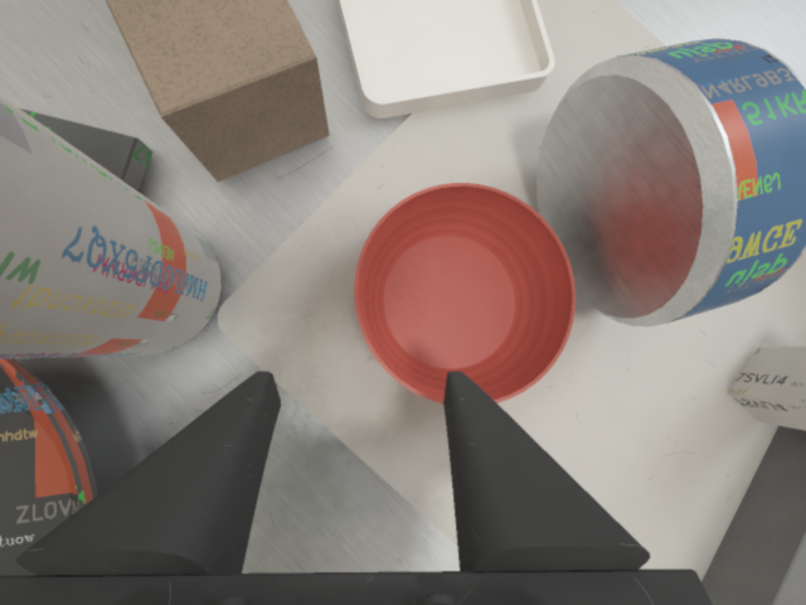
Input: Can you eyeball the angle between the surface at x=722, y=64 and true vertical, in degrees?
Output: 65
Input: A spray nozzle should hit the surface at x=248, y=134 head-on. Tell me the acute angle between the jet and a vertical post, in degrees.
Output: 90
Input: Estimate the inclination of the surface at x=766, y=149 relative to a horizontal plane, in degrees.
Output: 6
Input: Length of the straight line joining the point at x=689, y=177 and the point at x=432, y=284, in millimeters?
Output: 91
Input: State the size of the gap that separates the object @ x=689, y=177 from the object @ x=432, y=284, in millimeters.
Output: 8
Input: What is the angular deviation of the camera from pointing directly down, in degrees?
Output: 9
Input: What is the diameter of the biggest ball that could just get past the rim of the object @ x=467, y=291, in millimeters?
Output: 75
